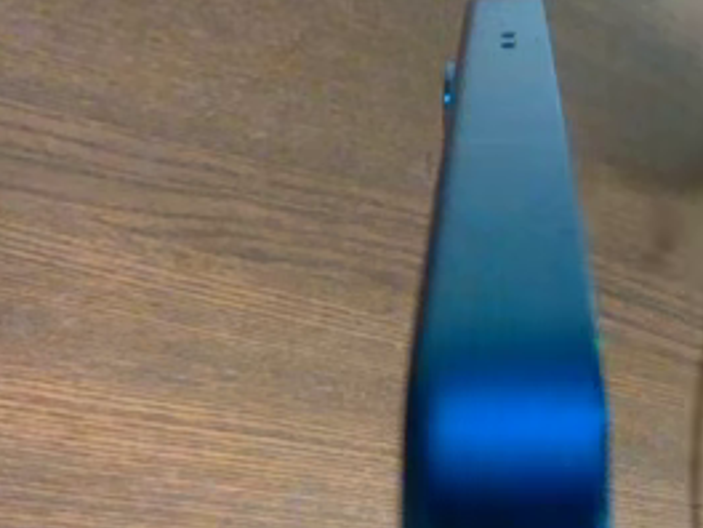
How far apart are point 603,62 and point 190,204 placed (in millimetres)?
220

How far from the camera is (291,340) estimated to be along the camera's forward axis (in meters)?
0.326

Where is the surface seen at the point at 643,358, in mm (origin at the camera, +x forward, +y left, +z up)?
(388, -136, -44)

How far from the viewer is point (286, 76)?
35.4cm

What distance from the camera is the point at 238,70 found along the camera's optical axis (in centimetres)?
34.6

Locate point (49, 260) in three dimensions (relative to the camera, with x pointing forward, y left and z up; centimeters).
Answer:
(30.3, 9.5, 0.0)

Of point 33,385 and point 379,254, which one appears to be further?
point 379,254

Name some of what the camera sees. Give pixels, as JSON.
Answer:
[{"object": "phone", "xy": [512, 398]}]

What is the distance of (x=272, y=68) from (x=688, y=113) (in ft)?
0.728

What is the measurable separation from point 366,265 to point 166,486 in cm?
11.1

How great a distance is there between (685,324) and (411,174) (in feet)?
0.513

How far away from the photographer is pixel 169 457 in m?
0.300

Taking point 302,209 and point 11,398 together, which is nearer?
point 11,398

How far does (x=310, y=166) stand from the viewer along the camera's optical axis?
0.348 metres

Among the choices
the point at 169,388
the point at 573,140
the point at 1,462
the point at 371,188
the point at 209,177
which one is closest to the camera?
the point at 1,462

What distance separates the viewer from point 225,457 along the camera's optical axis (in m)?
0.306

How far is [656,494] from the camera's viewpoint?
1.216ft

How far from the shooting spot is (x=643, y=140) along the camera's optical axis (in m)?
0.422
